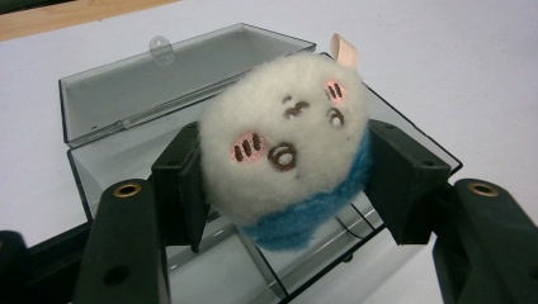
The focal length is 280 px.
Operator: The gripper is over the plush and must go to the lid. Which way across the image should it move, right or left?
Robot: Left.
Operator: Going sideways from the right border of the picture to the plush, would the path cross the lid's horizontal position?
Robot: No.
